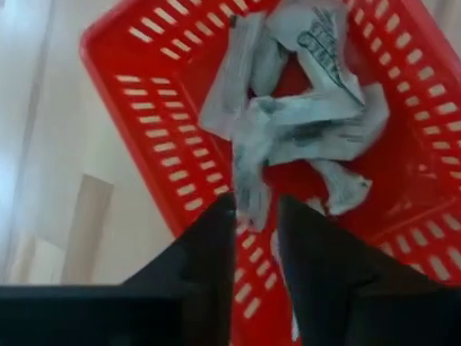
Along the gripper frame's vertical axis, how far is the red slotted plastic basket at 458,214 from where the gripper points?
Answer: 2.2 centimeters down
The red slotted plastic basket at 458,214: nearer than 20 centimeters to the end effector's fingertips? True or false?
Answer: true
